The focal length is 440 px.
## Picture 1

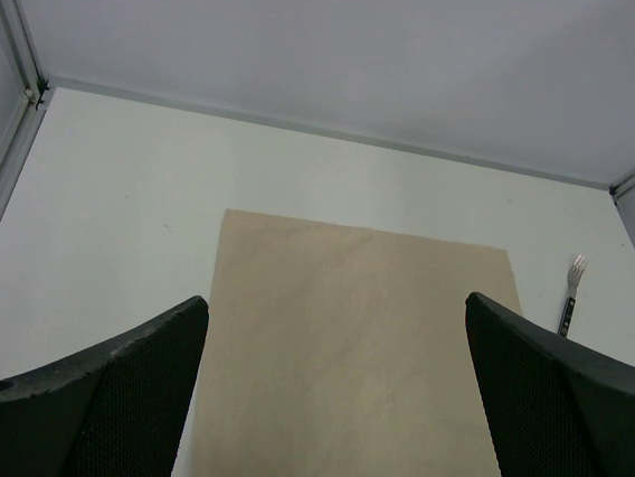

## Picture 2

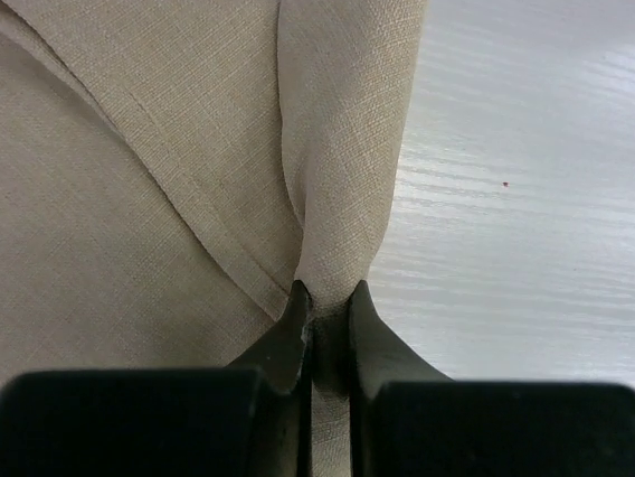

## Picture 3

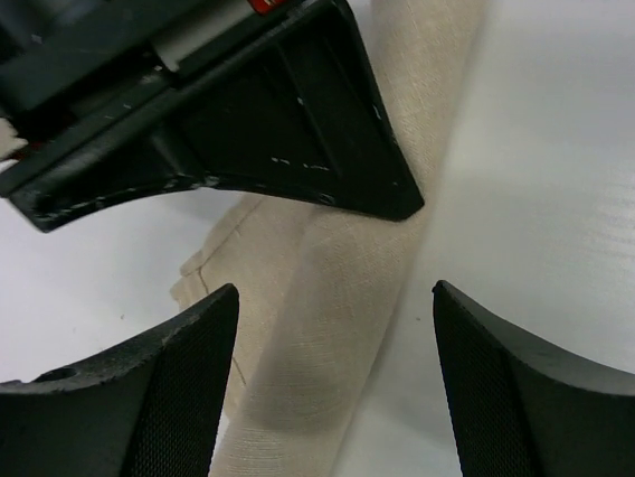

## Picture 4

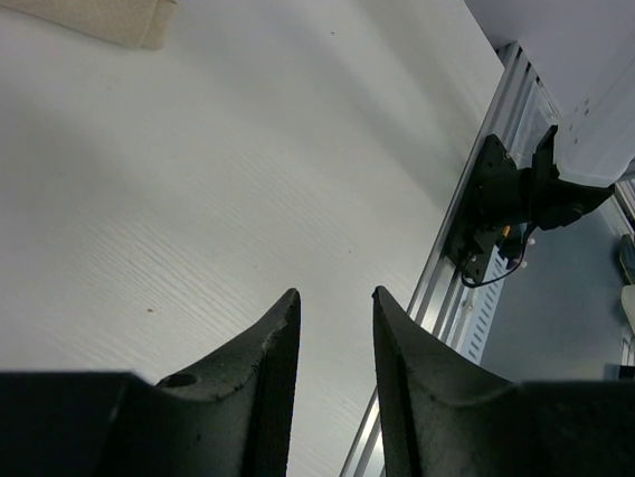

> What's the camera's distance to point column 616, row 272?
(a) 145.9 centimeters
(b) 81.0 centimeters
b
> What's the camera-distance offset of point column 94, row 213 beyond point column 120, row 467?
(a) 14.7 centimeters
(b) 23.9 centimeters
b
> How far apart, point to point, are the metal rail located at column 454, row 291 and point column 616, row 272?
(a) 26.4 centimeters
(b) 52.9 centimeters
b
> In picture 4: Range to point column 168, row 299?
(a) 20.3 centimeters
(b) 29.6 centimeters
b
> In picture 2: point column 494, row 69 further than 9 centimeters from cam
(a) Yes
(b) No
a
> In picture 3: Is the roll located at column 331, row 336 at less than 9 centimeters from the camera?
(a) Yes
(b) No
b
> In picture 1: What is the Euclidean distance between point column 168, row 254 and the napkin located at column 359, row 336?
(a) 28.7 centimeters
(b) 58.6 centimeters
a
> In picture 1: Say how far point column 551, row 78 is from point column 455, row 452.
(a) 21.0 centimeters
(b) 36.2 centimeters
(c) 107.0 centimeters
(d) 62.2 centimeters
d
